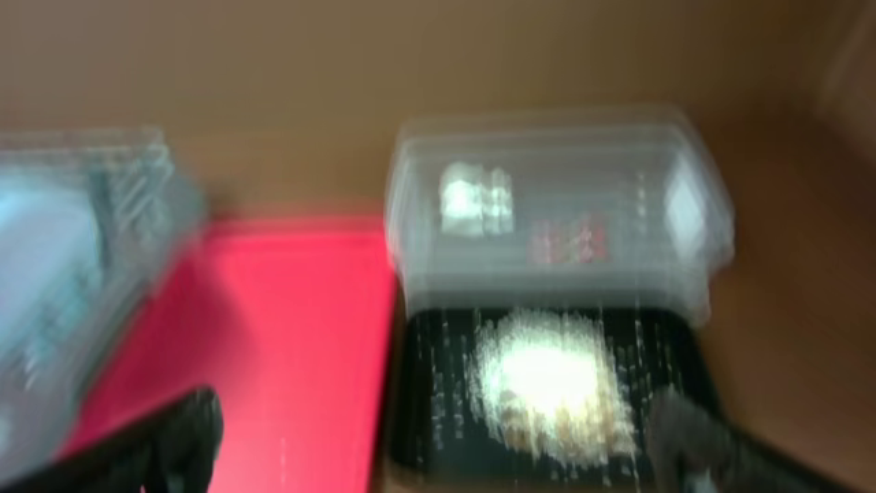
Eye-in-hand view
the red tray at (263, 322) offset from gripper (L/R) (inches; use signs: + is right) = -7.6
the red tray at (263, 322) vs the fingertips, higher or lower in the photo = higher
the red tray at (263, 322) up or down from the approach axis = down
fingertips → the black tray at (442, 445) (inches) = 12.8
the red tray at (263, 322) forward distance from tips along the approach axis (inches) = 13.5
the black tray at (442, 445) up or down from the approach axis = down
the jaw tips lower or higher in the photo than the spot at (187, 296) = lower
